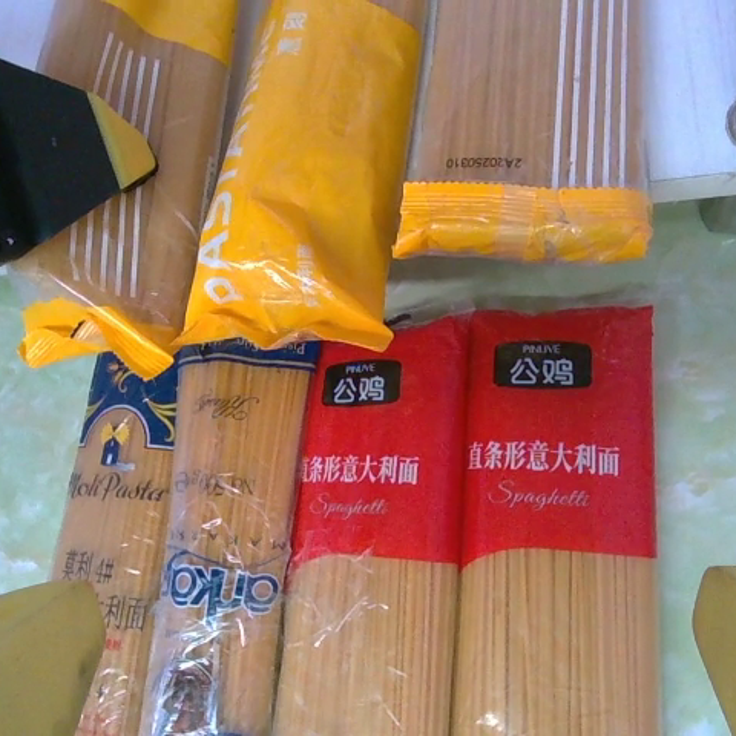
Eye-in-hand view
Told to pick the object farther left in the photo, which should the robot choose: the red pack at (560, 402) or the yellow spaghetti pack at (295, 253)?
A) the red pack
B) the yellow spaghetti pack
B
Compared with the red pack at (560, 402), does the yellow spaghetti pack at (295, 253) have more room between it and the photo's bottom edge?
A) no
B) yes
B
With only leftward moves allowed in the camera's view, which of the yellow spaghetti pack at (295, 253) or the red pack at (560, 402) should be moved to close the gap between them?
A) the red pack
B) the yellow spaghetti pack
A
